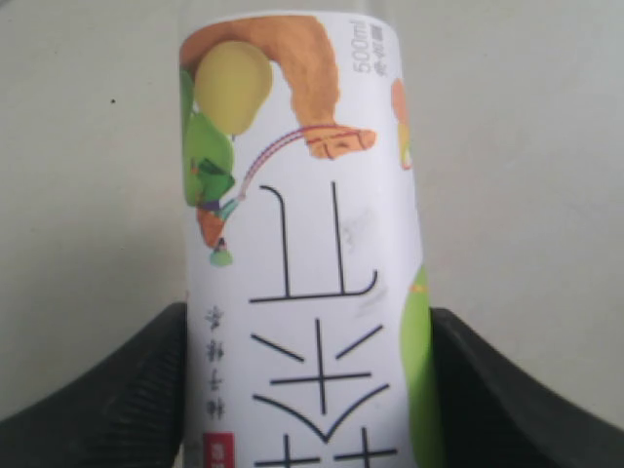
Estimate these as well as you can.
the label at (301, 244) distance to camera (mm) = 102
the point at (339, 54) distance from lens (mm) = 114
the point at (120, 387)/the point at (520, 166) farther from lens = point at (520, 166)
the point at (52, 142) observed depth (mm) = 224
measured depth of the point at (600, 116) (mm) = 232
